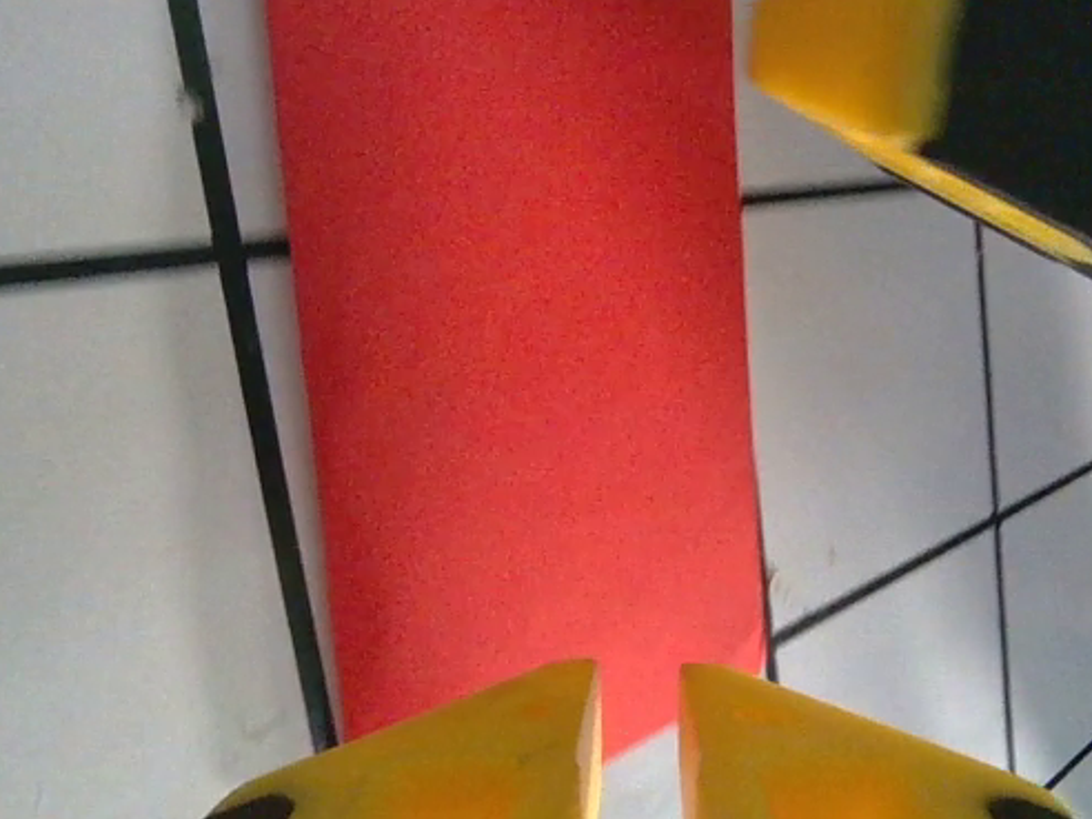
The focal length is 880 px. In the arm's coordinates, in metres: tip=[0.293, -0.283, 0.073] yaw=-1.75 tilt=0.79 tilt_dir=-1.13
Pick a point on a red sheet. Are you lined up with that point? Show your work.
Red sheet: at (502, 23)
Spot straight below the gripper: (384, 583)
Gap right in the picture ≈ 0.022 m
Gap up in the picture ≈ 0.094 m
Picture right, in the arm's axes = (cos(yaw), sin(yaw)) = (cos(-1.75), sin(-1.75)) = (-0.178, -0.984)
Picture up, in the arm's axes = (-sin(yaw), cos(yaw)) = (0.984, -0.178)
Move = gap right × picture right + gap up × picture up = 0.022 × (-0.178, -0.984) + 0.094 × (0.984, -0.178) = (0.089, -0.038) m
New position = tip + move = (0.293, -0.283) + (0.089, -0.038) = (0.382, -0.321) m
Length of the move = √(0.089² + (-0.038)²) = 0.097 m
Lined up (within 0.02 m)? 0.097 ≥ 0.02, so no
